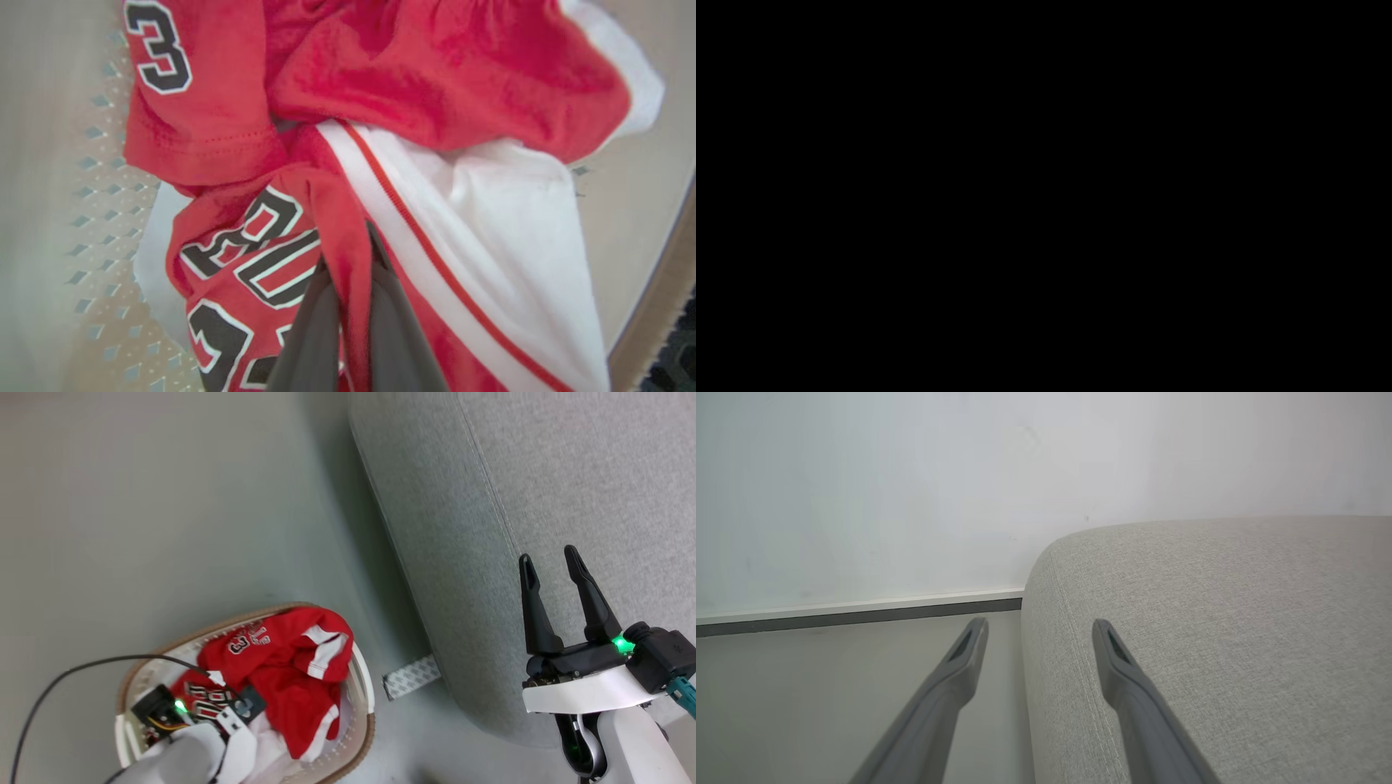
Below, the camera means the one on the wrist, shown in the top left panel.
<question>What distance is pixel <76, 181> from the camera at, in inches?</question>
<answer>3.9</answer>
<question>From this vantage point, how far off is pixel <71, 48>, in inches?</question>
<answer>3.3</answer>
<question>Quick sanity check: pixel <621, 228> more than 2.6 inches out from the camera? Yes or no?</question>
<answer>yes</answer>
